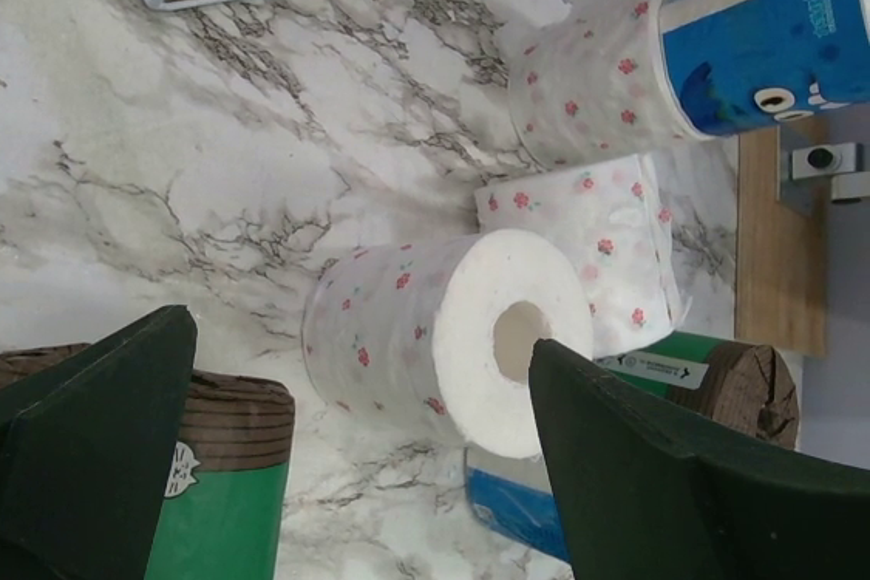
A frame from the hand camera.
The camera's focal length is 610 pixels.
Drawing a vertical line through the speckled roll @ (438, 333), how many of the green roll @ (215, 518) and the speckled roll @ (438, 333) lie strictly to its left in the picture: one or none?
One.
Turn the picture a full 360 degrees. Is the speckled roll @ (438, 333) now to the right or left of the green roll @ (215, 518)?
Right.
